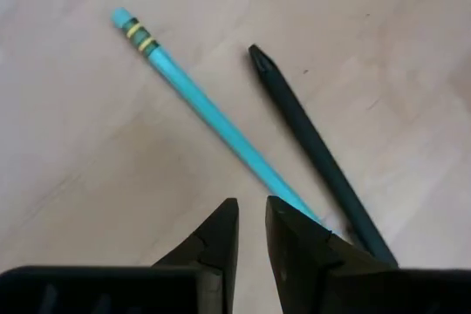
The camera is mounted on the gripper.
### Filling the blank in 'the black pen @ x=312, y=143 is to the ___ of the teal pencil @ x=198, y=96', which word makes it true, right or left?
right

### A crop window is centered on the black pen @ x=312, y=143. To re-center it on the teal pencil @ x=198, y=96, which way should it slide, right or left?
left

